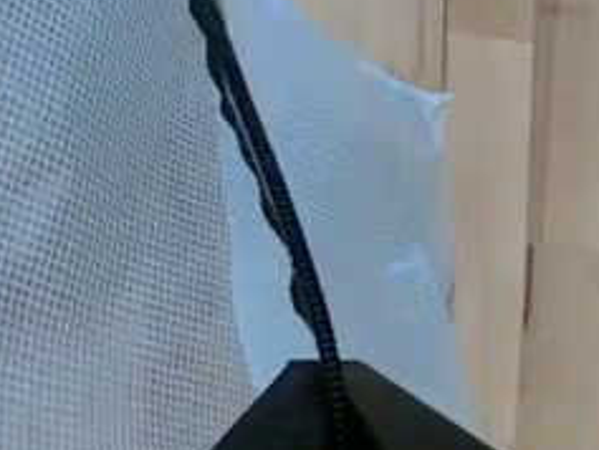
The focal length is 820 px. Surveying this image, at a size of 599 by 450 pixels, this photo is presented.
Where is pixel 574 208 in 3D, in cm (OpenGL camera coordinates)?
(13.5, 0.8, -41.2)

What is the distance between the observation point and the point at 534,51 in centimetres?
42.6

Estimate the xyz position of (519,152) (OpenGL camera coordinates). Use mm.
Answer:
(109, 35, -415)

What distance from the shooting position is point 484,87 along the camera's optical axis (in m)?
0.419

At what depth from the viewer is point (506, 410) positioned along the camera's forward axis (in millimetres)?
389

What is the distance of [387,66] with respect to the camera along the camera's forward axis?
416 millimetres

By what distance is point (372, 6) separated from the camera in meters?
0.421

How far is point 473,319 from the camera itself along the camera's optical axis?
39.6cm

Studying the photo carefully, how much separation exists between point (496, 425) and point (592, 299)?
7.9 cm

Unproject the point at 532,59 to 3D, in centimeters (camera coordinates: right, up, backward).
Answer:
(11.7, 8.3, -42.5)

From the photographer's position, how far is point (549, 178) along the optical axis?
0.414 metres

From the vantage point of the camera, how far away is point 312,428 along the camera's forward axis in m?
0.082

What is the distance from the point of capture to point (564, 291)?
15.90 inches
